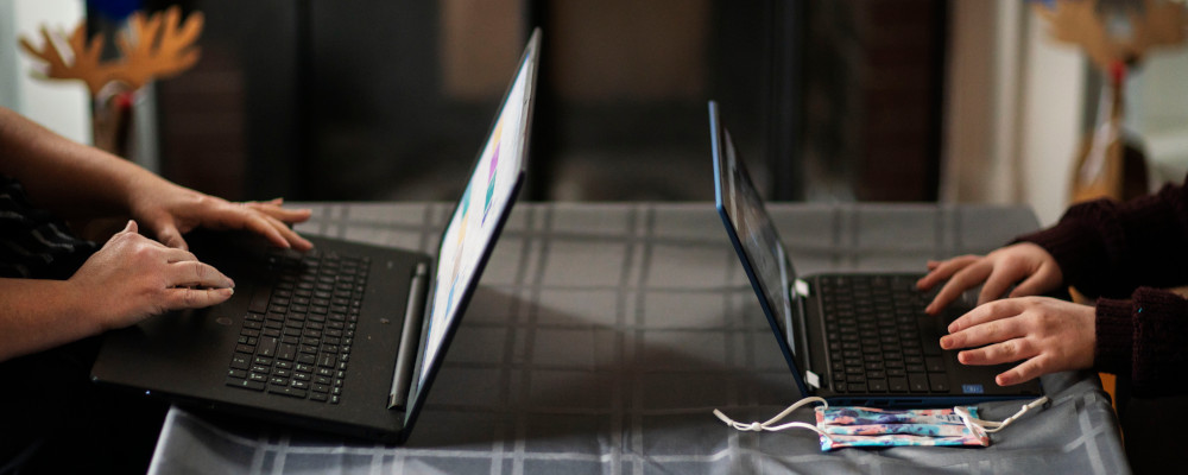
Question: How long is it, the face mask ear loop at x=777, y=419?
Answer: 0.10 meters

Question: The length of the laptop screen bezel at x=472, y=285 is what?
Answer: 0.34 meters

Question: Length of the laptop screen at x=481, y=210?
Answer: 0.31 meters

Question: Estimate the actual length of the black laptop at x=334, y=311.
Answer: 0.40 meters

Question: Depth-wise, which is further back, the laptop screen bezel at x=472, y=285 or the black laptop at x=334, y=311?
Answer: The black laptop

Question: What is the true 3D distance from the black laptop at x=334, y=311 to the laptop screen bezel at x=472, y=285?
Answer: 0.26 meters

